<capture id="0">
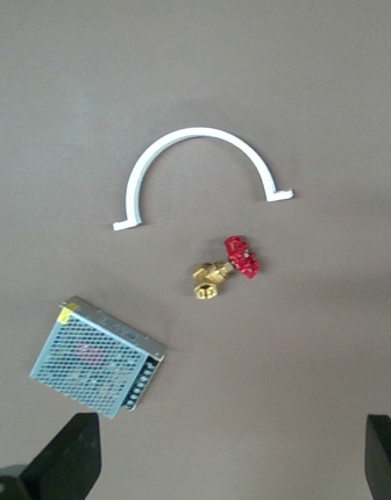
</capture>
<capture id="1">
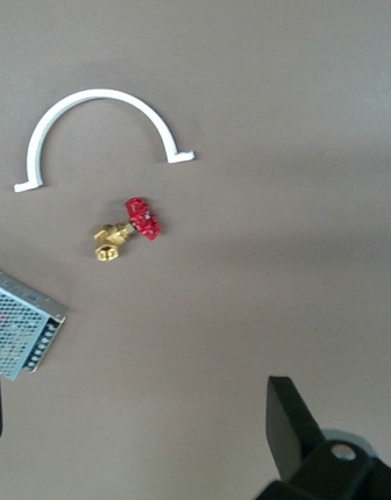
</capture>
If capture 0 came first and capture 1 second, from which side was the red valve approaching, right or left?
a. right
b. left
a. right
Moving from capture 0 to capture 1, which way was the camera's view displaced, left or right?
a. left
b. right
b. right
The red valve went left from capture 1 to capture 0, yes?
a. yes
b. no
b. no
